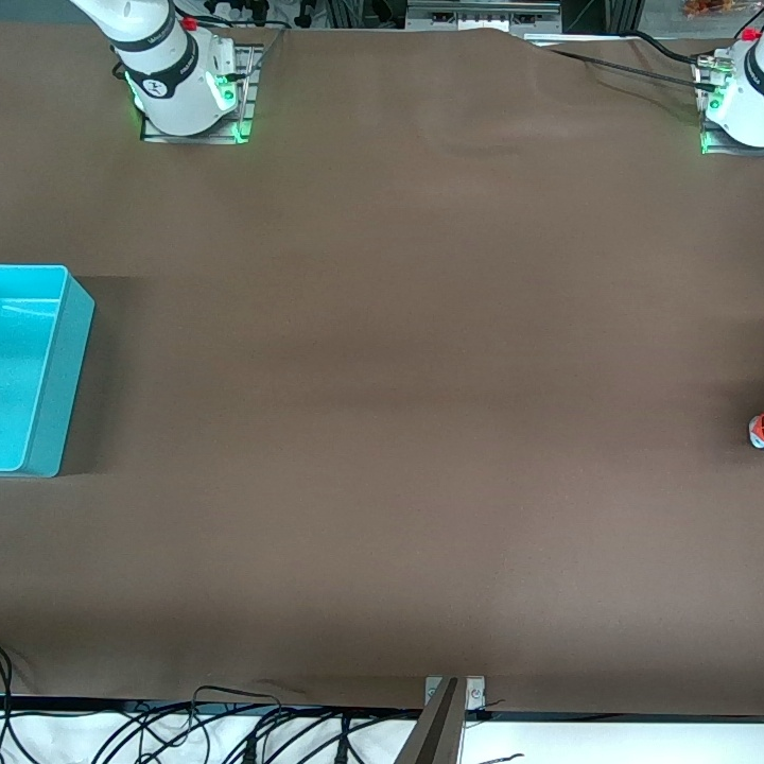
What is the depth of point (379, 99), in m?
1.266
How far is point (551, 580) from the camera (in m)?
1.008
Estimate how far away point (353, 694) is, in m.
0.957
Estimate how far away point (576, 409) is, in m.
1.090
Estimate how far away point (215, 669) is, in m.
0.972
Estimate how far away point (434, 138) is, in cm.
123.1
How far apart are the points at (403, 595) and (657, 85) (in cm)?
101.0
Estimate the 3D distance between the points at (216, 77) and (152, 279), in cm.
38.5
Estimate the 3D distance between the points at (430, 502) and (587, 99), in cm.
77.6
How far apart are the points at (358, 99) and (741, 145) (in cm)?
70.3
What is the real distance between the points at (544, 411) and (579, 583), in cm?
26.4
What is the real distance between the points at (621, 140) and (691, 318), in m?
0.360
